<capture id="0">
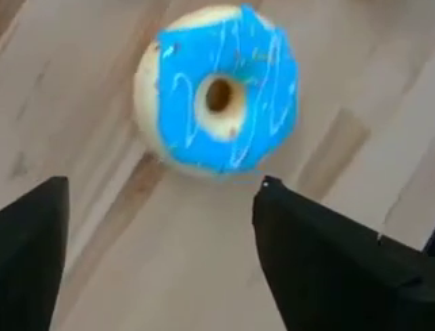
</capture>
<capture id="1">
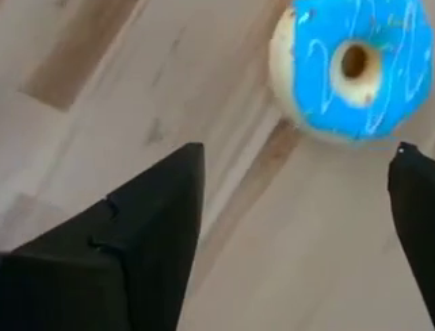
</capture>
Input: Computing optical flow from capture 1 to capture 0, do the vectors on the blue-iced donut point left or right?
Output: Left
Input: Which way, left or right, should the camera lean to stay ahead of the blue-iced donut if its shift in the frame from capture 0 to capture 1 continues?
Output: Right
